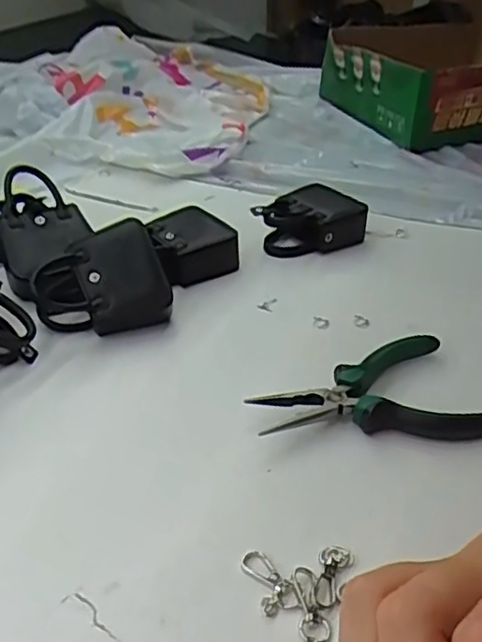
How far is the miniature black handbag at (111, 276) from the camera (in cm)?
48.0
